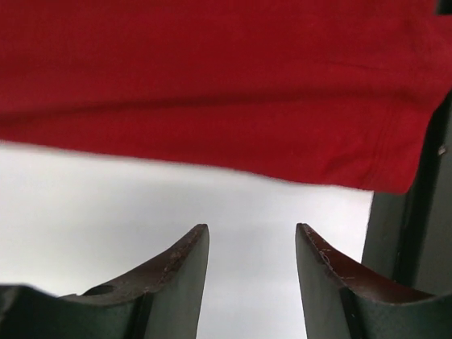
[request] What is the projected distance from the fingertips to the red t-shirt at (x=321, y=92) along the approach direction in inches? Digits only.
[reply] 3.0
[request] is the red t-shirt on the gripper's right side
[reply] Yes
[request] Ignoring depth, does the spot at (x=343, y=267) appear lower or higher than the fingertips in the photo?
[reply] Lower
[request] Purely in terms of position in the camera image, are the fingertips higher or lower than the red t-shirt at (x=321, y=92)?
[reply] Lower
